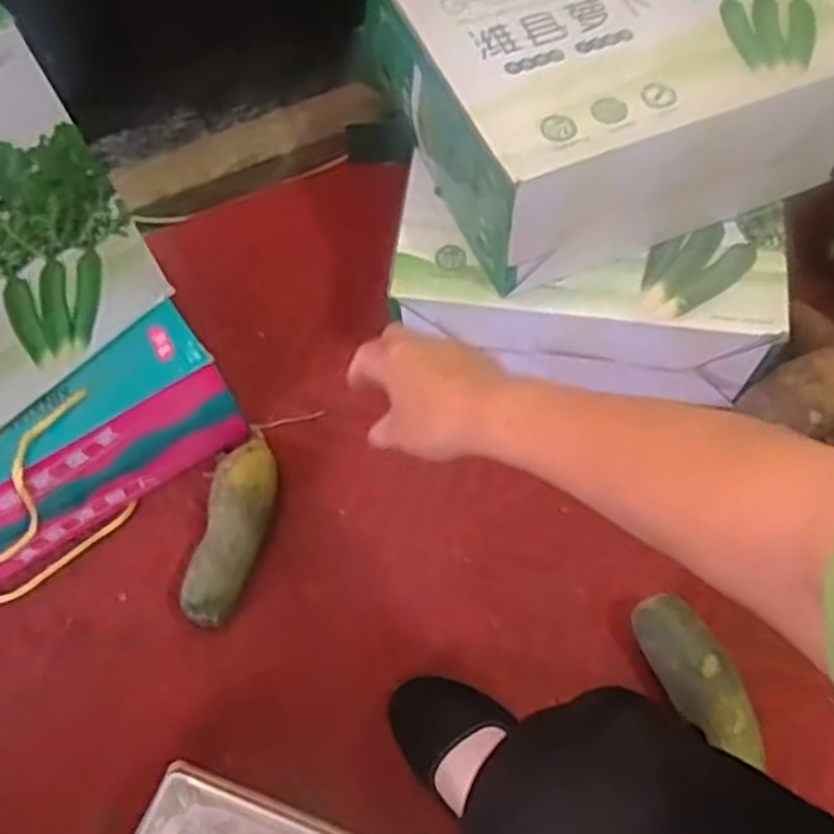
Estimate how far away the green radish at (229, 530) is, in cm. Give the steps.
Edge pixels: (262, 433), (205, 629)
True size ≈ 18.5 cm
Size in pixels = √((262 − 205)² + (629 − 433)²) = 204 px
Focal length ≈ 830 px
Distance = focal length × true size / size in pixels = 830 × 18.5 / 204 = 75.3 cm
